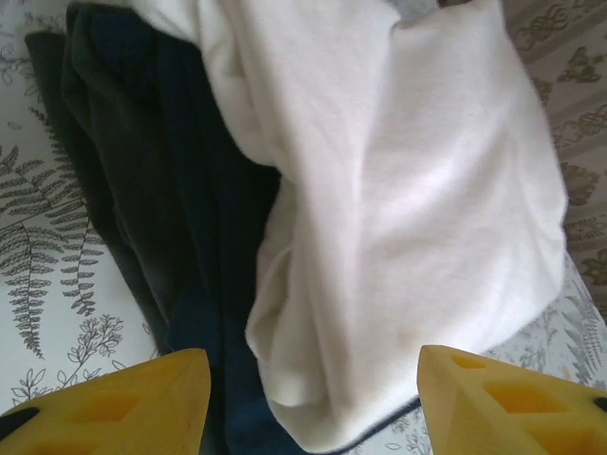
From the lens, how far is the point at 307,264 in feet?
0.375

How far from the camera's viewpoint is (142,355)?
0.556 feet

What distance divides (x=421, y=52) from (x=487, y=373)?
0.547 ft

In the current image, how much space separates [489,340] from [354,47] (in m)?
0.136

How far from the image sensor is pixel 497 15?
0.235 meters

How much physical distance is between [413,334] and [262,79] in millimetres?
97

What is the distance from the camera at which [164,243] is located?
148mm

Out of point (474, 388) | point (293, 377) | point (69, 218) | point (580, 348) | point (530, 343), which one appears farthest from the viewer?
point (580, 348)

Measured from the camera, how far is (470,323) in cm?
14.3

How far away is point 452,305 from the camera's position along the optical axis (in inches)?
5.49

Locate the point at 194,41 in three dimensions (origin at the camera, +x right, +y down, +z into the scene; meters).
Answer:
(-0.039, -0.065, 0.127)

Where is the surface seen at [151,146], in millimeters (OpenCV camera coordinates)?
(-63, -33, 149)

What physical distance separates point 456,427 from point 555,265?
0.203 m

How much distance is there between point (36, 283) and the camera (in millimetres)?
154

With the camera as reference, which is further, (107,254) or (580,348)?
(580,348)

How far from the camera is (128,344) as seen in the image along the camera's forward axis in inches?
6.59

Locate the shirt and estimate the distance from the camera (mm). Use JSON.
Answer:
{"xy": [408, 190], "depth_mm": 147}

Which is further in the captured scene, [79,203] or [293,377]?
[79,203]
